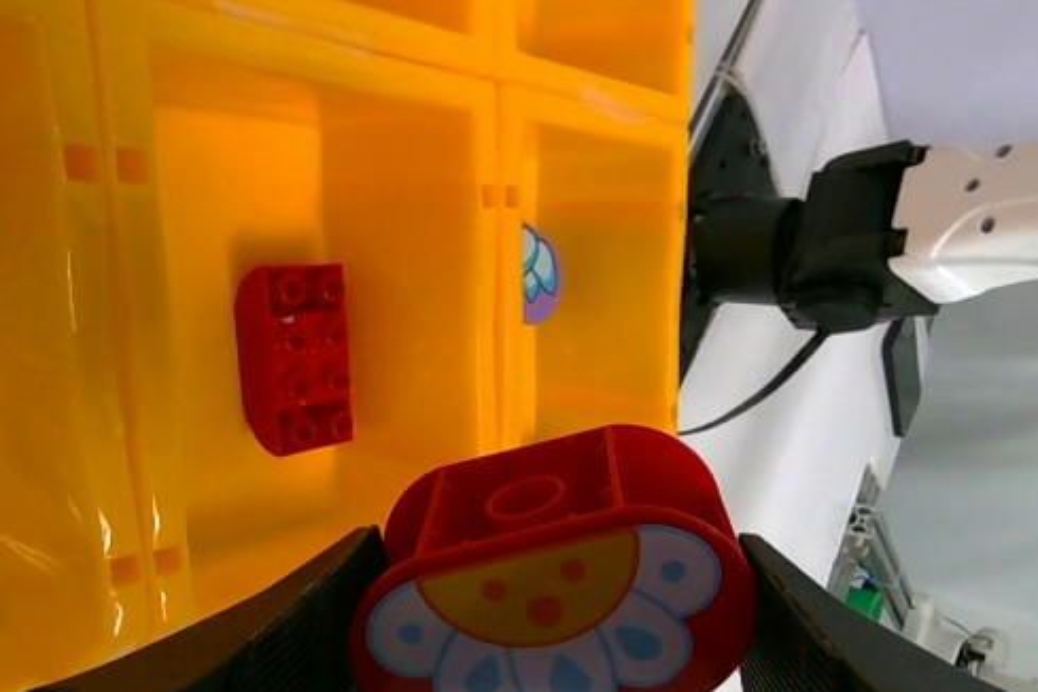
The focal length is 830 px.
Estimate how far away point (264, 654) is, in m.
0.094
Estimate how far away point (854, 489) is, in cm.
87.9
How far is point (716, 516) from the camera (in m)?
0.134
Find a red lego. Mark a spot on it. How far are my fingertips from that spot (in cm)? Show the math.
Where the fingertips would meet: at (558, 543), depth ≈ 14.9 cm
Red lego: at (289, 306), depth ≈ 27.2 cm
Forward = object depth − fingertip depth = 27.2 − 14.9 = 12.3 cm
Right of the fingertips ≈ -9.3 cm
Down from the fingertips ≈ -6.3 cm
Straight-line distance = √(forward² + right² + down²) = √(12.3² + (-9.3)² + (-6.3)²) = 16.7 cm
